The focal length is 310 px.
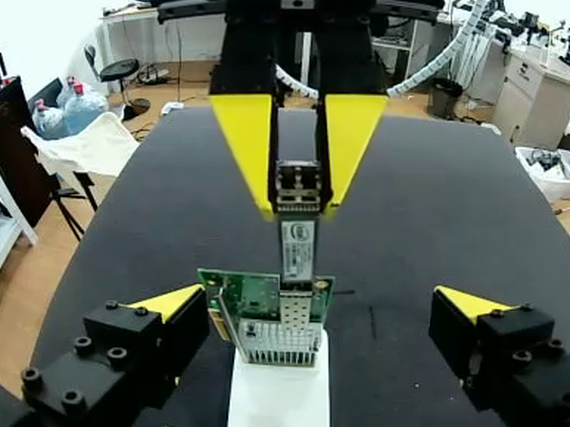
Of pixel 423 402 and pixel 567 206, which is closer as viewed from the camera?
pixel 423 402

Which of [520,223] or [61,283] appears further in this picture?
[520,223]

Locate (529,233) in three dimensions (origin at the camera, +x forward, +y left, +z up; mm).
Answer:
(340, -343, -40)

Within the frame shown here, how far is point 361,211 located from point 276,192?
294mm

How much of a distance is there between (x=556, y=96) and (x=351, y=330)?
1.912 meters

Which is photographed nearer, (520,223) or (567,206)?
(520,223)

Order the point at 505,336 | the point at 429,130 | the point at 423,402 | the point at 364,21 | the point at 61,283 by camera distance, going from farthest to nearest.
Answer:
the point at 429,130 > the point at 61,283 > the point at 423,402 > the point at 364,21 > the point at 505,336

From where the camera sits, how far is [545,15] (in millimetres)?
1693

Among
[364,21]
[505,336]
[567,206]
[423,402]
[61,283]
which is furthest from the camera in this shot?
[567,206]

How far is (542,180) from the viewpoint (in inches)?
49.86

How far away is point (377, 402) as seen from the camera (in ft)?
0.731

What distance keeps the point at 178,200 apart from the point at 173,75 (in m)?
2.726

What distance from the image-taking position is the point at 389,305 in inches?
11.40

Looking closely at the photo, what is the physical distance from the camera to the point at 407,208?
1.251 ft

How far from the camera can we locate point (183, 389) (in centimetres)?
23.1

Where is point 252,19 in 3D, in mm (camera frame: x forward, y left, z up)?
(114, 16, 82)

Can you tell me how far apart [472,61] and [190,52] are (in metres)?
2.518

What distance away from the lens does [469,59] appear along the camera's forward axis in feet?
6.269

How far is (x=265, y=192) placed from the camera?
0.102m

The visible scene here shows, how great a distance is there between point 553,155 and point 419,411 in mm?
2029

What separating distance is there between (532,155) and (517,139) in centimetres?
14.5

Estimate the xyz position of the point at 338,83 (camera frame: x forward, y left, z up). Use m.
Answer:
(0.104, -0.019, 0.047)

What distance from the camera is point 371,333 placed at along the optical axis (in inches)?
10.63
